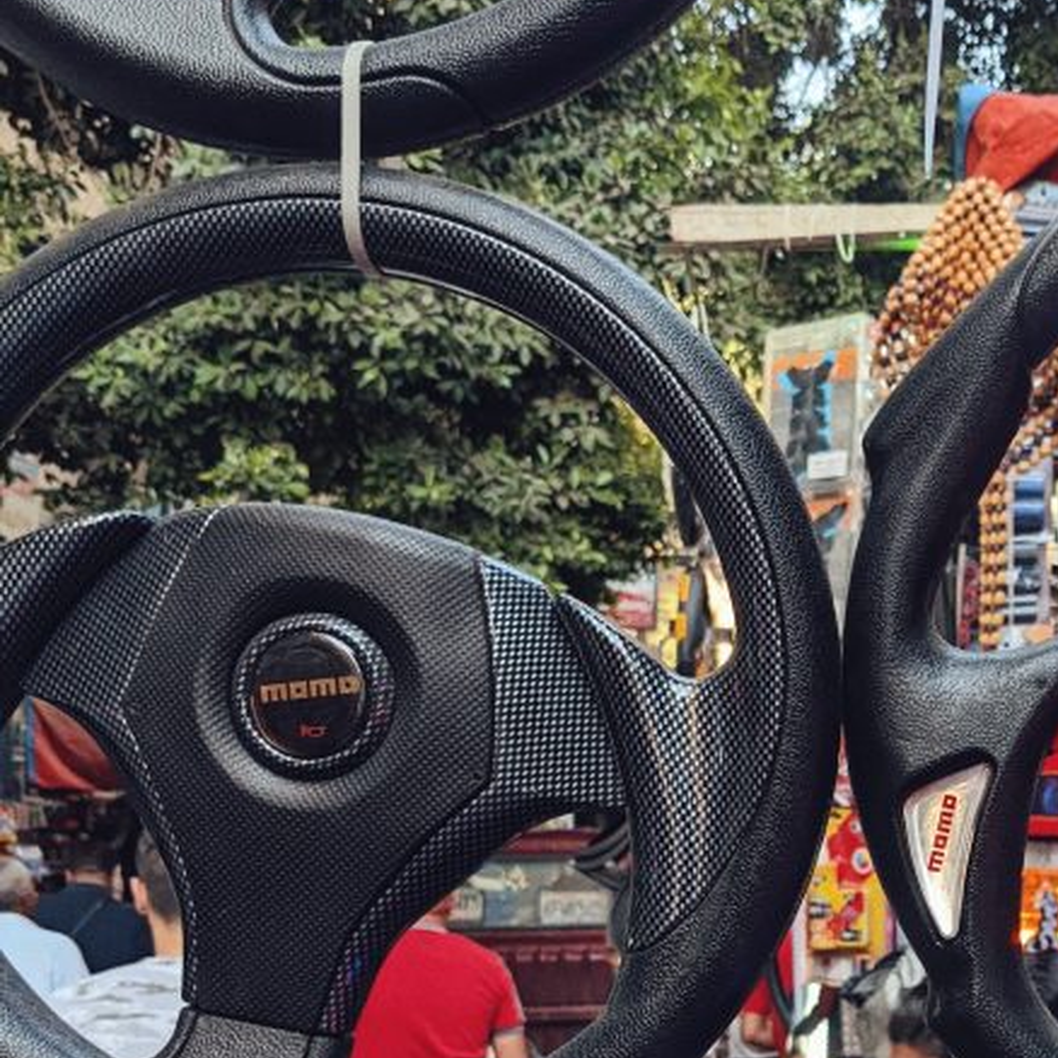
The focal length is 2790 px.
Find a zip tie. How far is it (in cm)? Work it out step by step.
Position in the image: (353, 158)
Endpoints: (351, 42), (356, 271)
Span in the image = √((356 - 351)² + (271 - 42)²) = 229 px
Real span ≈ 8.2 cm
Depth = focal length · real span / span in the image = 2790 · 8.2 / 229 = 99.9 cm
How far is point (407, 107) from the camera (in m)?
1.01
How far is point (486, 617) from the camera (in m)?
1.00
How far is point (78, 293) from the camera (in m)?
1.01
